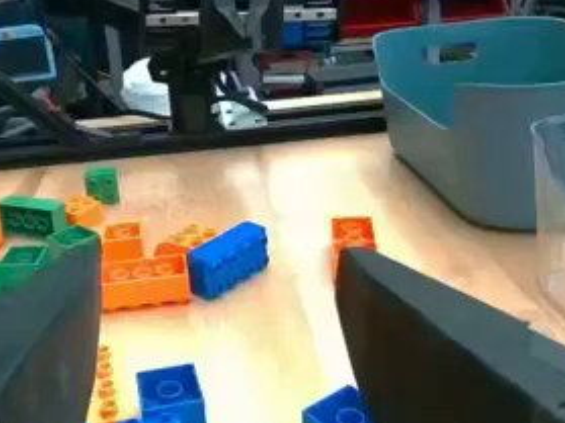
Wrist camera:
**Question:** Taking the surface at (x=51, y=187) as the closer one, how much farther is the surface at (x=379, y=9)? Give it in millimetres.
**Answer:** Approx. 3296mm

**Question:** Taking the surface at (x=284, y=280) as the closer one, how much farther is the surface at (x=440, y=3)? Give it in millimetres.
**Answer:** Approx. 3229mm

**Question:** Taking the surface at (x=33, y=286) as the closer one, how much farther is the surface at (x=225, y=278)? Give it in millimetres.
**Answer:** Approx. 379mm

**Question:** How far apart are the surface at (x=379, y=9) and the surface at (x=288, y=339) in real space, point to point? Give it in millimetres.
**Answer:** Approx. 3810mm

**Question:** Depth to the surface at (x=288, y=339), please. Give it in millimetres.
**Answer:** Approx. 418mm

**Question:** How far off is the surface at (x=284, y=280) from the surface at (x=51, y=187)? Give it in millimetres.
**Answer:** Approx. 315mm

